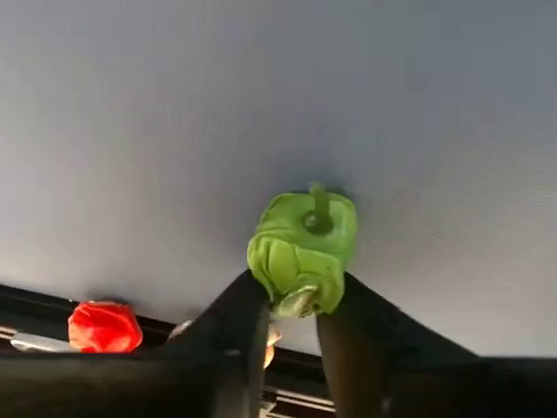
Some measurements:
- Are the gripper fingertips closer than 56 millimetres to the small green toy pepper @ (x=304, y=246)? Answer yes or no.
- Yes.
